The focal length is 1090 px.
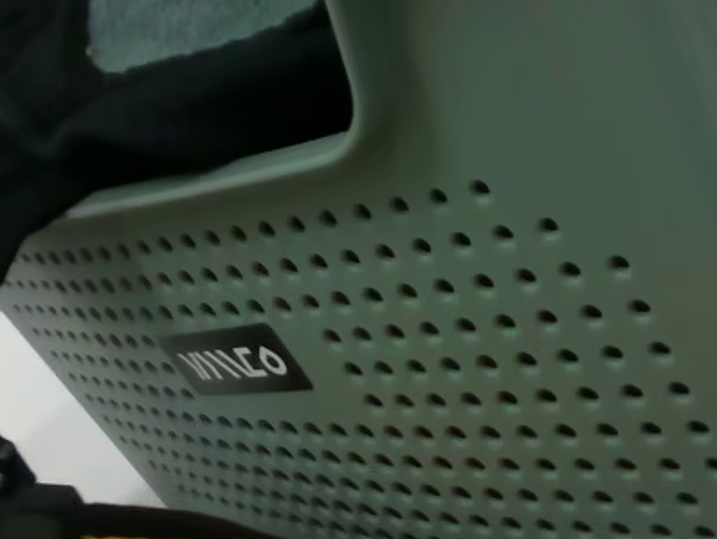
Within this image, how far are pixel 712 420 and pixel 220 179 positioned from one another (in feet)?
0.361

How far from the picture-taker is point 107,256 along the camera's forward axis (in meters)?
0.302

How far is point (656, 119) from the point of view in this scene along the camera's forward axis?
172 mm

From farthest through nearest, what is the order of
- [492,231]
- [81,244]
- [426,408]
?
1. [81,244]
2. [426,408]
3. [492,231]

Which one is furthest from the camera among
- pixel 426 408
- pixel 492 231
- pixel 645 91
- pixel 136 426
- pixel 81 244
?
pixel 136 426

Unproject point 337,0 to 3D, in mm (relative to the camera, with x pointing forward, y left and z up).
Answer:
(181, 3, 44)

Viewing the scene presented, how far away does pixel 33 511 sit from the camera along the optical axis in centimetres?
34.6

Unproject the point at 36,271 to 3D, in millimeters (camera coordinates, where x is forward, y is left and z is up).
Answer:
(342, 97, -1)

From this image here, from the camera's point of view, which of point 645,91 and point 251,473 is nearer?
point 645,91

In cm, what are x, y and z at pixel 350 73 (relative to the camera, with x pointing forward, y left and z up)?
(18.9, 0.1, 3.4)

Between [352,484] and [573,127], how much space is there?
15.3 cm

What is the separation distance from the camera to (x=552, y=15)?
0.170 metres

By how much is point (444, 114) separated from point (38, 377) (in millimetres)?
600

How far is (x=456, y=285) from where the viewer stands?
0.221m

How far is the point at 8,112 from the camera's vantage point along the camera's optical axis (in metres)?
0.288

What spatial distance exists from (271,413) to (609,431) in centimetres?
10.7

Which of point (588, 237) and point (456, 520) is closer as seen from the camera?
point (588, 237)

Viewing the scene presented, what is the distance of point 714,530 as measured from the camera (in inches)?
8.94

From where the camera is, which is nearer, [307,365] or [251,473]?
[307,365]

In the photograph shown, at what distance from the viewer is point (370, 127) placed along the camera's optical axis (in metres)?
0.197

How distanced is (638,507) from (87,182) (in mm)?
153

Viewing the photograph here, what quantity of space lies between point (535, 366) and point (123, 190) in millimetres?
108

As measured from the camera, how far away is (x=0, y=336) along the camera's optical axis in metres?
0.864
